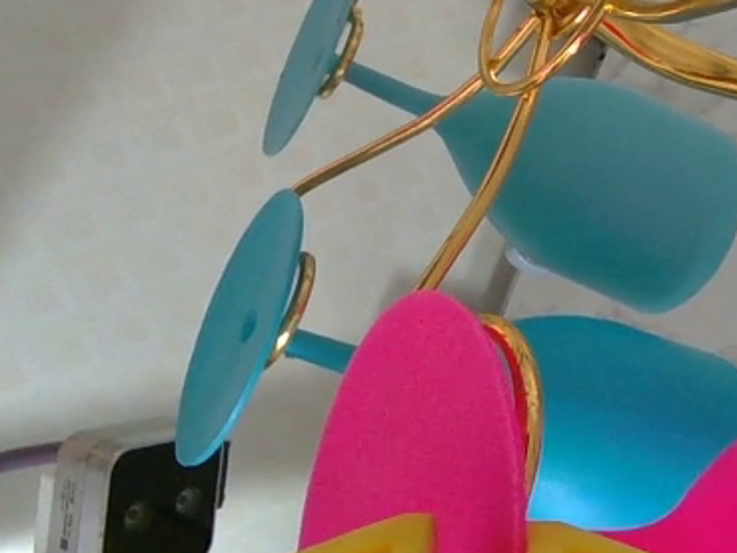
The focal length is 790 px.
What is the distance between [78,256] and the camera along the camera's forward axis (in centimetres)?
70.0

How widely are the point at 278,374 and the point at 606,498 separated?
22.51 inches

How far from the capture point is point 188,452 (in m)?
0.21

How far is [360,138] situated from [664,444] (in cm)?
59.0

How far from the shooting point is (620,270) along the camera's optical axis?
0.28m

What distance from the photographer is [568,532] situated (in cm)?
8.4

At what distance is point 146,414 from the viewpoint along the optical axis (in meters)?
0.73

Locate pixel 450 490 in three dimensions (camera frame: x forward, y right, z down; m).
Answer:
(0.097, 0.010, 0.026)

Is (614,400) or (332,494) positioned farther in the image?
(614,400)

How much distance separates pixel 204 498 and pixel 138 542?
0.080 ft

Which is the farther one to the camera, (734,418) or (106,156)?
(106,156)

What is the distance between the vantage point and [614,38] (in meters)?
0.17

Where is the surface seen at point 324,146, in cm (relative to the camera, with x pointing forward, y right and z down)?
(76.4, -4.0, -12.5)

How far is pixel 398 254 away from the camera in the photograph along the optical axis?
2.634ft

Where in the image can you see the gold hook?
(526, 388)

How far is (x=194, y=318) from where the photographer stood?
2.424 ft

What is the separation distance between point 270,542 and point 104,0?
1.694 feet
